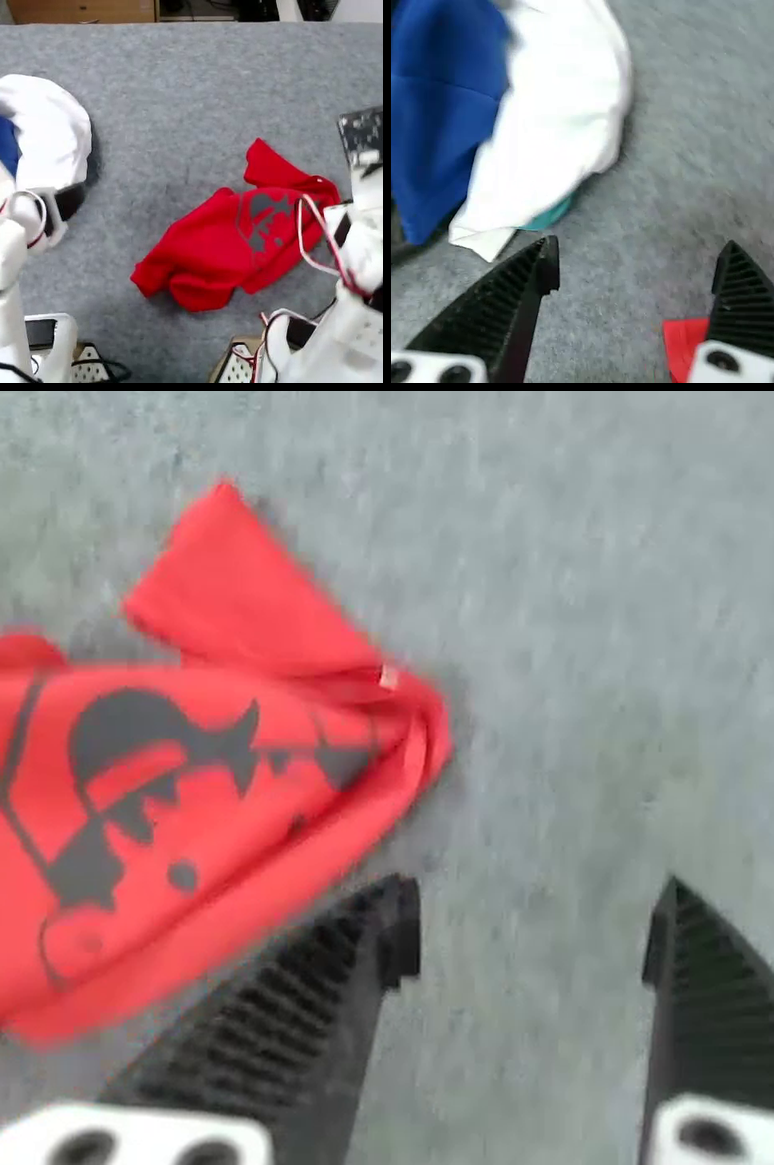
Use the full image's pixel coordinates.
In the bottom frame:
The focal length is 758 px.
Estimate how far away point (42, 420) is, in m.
0.29
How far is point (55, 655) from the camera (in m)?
0.27
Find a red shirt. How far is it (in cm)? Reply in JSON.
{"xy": [156, 809], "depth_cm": 24.5}
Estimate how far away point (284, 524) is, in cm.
31.6
